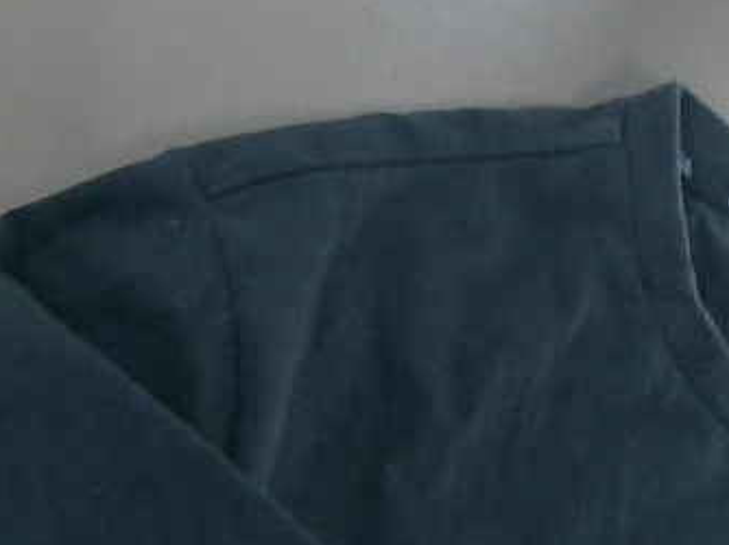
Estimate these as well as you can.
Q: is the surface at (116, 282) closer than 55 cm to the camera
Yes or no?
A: yes
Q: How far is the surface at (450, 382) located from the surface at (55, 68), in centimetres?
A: Estimated: 12.0 cm.
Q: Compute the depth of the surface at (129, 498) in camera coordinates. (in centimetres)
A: I'd estimate 20.6 cm.
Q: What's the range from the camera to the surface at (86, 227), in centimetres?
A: Maybe 23.8 cm.
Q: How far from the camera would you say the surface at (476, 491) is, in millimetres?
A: Around 249 mm.
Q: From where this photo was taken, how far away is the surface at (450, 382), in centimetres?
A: Roughly 25.4 cm from the viewpoint.
